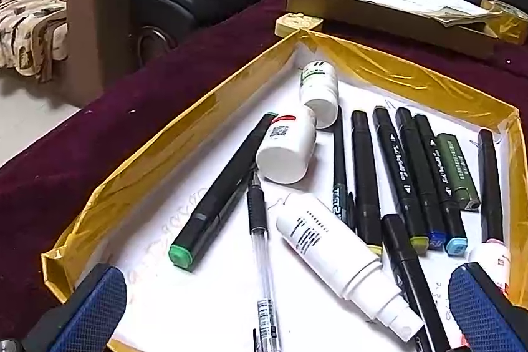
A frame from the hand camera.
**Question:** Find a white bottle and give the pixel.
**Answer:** [328, 254]

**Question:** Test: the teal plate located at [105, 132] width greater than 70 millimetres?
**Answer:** I don't see the teal plate anywhere in the frame.

